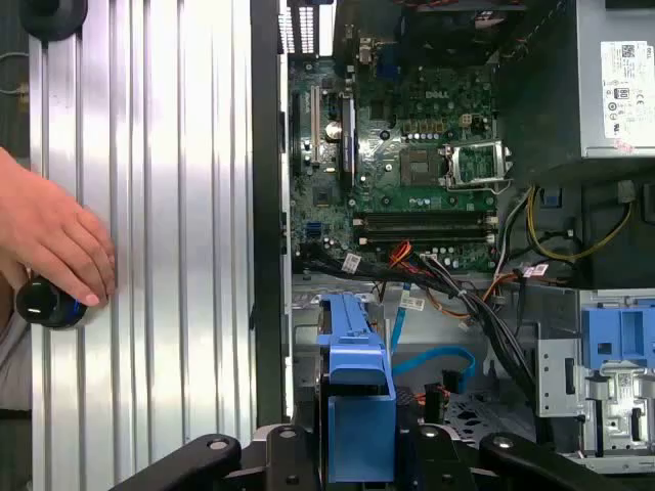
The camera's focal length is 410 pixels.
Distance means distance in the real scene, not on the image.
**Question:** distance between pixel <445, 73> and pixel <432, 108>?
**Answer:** The distance separating pixel <445, 73> and pixel <432, 108> is roughly 4.4 cm.

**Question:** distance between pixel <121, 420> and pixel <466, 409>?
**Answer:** The distance separating pixel <121, 420> and pixel <466, 409> is roughly 39.0 cm.

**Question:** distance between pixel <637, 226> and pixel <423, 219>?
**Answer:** The distance separating pixel <637, 226> and pixel <423, 219> is roughly 20.2 cm.

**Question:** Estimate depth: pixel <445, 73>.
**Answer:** In this image, the depth of pixel <445, 73> is roughly 45.9 cm.

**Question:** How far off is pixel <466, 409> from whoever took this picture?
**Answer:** The camera depth at pixel <466, 409> is 43.6 cm.

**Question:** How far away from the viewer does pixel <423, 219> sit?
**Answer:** By my estimate, pixel <423, 219> is 45.0 cm from the camera.

